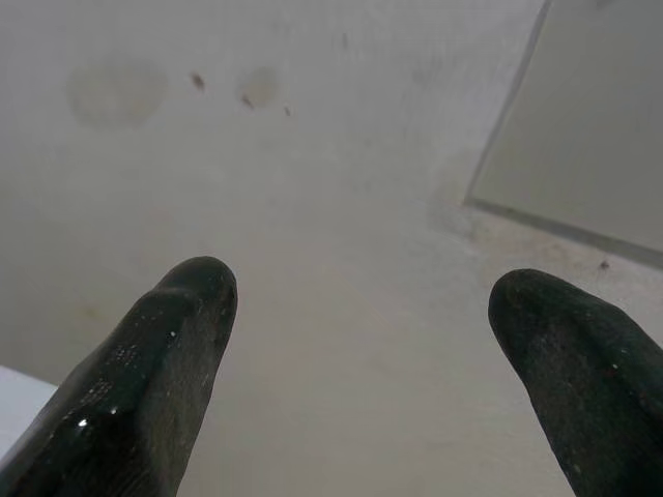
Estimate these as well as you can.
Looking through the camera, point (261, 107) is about 25 cm away.
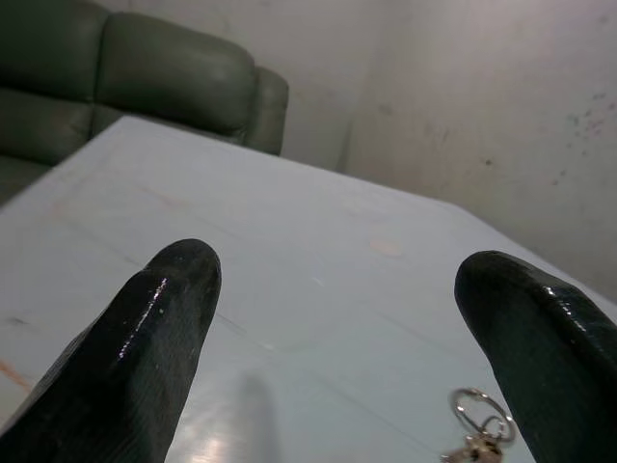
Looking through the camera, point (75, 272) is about 26 cm away.
